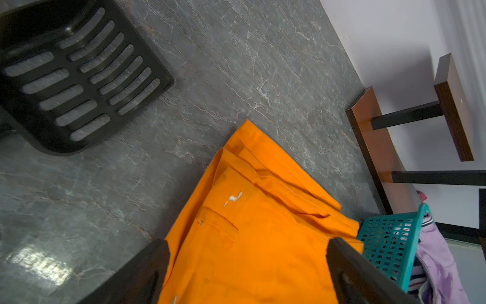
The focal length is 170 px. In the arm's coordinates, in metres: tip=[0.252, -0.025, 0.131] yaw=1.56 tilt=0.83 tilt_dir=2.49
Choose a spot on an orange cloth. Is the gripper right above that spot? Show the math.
Orange cloth: at (257, 224)
Going straight down, the gripper lands at: (189, 214)
Offset right in the image ≈ 0.086 m
Offset up in the image ≈ -0.019 m
Image right, in the arm's axes = (cos(yaw), sin(yaw)) = (cos(1.56), sin(1.56)) = (0.011, 1.000)
Image up, in the arm's axes = (-sin(yaw), cos(yaw)) = (-1.000, 0.011)
Move = offset right * image right + offset up * image up = 0.086 * (0.011, 1.000) + (-0.019) * (-1.000, 0.011) = (0.020, 0.086) m
New position = tip + move = (0.252, -0.025) + (0.020, 0.086) = (0.272, 0.061) m
Length of the move = sqrt(0.020^2 + 0.086^2) = 0.088 m
Lined up (within 0.02 m)? 0.088 >= 0.02, so no
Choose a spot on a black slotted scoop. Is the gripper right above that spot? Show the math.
Black slotted scoop: at (83, 73)
Going straight down, the gripper lands at: (189, 214)
Offset right in the image ≈ -0.100 m
Offset up in the image ≈ 0.127 m
Image right, in the arm's axes = (cos(yaw), sin(yaw)) = (cos(1.56), sin(1.56)) = (0.011, 1.000)
Image up, in the arm's axes = (-sin(yaw), cos(yaw)) = (-1.000, 0.011)
Move = offset right * image right + offset up * image up = -0.100 * (0.011, 1.000) + 0.127 * (-1.000, 0.011) = (-0.128, -0.099) m
New position = tip + move = (0.252, -0.025) + (-0.128, -0.099) = (0.124, -0.124) m
Length of the move = sqrt((-0.128)^2 + (-0.099)^2) = 0.162 m
Lined up (within 0.02 m)? 0.162 >= 0.02, so no
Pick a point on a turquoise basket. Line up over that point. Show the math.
Turquoise basket: at (388, 234)
Going straight down, the gripper lands at: (189, 214)
Offset right in the image ≈ 0.343 m
Offset up in the image ≈ -0.058 m
Image right, in the arm's axes = (cos(yaw), sin(yaw)) = (cos(1.56), sin(1.56)) = (0.011, 1.000)
Image up, in the arm's axes = (-sin(yaw), cos(yaw)) = (-1.000, 0.011)
Move = offset right * image right + offset up * image up = 0.343 * (0.011, 1.000) + (-0.058) * (-1.000, 0.011) = (0.062, 0.342) m
New position = tip + move = (0.252, -0.025) + (0.062, 0.342) = (0.314, 0.317) m
Length of the move = sqrt(0.062^2 + 0.342^2) = 0.348 m
Lined up before moving (within 0.02 m)? 0.348 >= 0.02, so no
